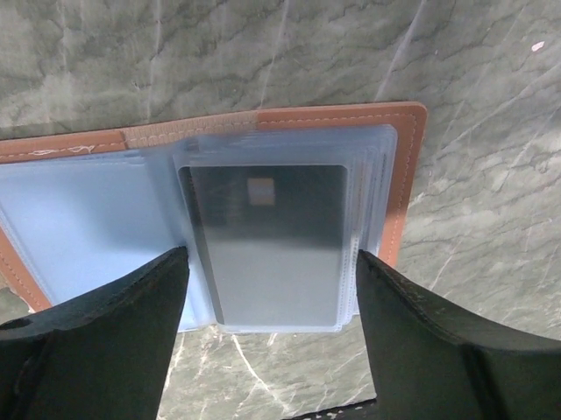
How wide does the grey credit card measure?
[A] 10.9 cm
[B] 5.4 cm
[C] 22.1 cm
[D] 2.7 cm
[B]
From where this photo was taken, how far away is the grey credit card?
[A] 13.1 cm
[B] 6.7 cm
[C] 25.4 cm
[A]
